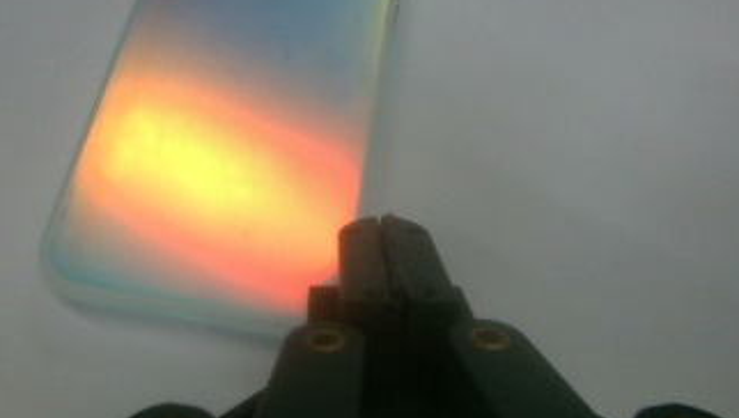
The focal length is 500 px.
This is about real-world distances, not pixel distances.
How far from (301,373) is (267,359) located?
59 millimetres

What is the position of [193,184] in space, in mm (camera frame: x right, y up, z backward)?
(-48, 7, -132)

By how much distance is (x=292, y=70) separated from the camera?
0.493 ft

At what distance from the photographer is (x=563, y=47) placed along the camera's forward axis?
165mm

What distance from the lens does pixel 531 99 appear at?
156 mm

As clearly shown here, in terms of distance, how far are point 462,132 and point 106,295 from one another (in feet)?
0.35

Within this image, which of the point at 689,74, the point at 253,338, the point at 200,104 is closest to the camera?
the point at 253,338

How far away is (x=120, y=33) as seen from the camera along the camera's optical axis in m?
0.15

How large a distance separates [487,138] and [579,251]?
0.04 metres

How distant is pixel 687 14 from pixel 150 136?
0.584 ft

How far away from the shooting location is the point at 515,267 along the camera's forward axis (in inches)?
5.28

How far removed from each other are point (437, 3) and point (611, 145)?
7.0 cm

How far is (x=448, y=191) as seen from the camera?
0.14 metres

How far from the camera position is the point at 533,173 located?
0.15 meters

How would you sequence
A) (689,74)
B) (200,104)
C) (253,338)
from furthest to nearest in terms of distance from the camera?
1. (689,74)
2. (200,104)
3. (253,338)

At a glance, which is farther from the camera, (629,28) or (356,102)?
(629,28)

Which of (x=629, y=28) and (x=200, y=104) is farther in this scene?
(x=629, y=28)

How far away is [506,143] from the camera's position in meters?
0.15

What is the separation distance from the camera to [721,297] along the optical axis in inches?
5.40

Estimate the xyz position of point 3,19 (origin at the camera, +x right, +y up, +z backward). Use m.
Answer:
(-0.112, 0.058, -0.146)

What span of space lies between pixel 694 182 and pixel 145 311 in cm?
15.6

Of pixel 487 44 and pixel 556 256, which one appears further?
pixel 487 44

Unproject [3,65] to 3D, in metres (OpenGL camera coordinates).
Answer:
(-0.108, 0.042, -0.140)
